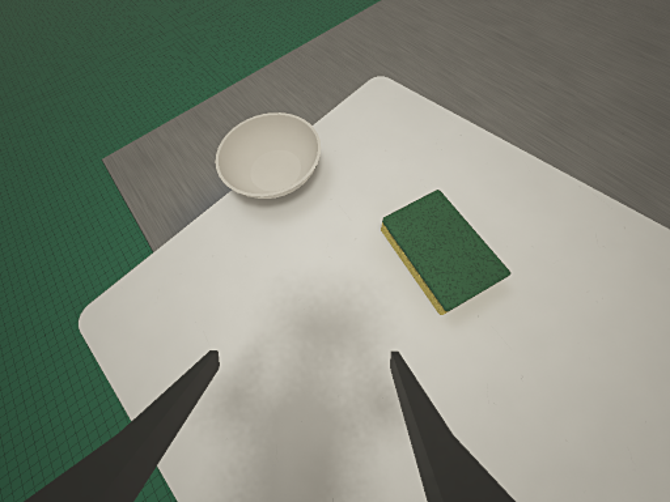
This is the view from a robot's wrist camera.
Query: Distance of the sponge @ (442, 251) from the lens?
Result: 235 millimetres.
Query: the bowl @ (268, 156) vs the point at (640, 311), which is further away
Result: The bowl @ (268, 156).
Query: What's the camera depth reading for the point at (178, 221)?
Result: 299 millimetres.
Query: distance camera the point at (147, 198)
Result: 315 millimetres.
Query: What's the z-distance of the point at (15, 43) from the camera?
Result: 1682 millimetres.
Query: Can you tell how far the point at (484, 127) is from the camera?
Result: 318 millimetres.
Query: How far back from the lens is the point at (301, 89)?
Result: 367 millimetres.
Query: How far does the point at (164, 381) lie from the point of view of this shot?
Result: 234 millimetres.
